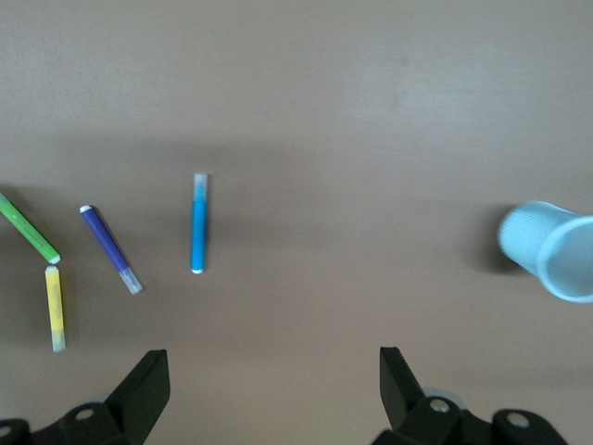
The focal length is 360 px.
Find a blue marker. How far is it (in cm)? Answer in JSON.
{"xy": [89, 213], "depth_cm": 45.8}
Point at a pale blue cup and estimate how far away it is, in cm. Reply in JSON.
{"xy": [547, 238], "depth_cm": 35.5}
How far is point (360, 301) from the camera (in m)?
0.481
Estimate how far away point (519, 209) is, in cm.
42.7
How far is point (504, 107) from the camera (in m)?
0.405
